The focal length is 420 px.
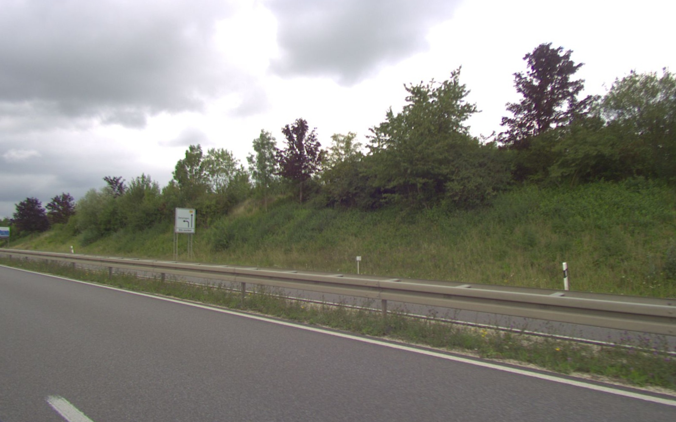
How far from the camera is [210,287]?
1293 centimetres

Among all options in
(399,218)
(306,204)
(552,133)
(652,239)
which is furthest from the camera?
(306,204)

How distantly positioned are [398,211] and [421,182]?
432 cm

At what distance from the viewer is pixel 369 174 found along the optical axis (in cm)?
2684

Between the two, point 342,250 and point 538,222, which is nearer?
point 538,222

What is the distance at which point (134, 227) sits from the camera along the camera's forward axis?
52.0 metres

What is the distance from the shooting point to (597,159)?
858 inches

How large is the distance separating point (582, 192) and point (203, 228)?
34.2 metres

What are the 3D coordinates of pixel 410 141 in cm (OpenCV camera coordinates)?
(429, -400, 2513)

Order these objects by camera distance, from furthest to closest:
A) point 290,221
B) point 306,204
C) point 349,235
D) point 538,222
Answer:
point 306,204, point 290,221, point 349,235, point 538,222

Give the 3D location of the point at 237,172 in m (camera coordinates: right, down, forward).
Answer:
(-11.22, -4.15, 47.10)

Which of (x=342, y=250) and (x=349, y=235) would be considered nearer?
(x=342, y=250)

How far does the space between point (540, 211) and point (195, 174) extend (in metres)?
35.0

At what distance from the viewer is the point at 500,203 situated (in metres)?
24.0

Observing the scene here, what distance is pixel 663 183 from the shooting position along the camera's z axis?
20215mm

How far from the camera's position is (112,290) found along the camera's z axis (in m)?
11.8

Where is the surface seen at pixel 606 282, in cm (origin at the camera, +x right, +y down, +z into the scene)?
(1022, 264, 1604)

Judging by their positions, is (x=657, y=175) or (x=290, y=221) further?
(x=290, y=221)

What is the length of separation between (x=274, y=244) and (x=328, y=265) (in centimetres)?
708

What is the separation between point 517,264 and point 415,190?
10.3 m

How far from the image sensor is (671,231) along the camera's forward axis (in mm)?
17099

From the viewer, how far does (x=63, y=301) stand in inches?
385

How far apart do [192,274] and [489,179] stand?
751 inches
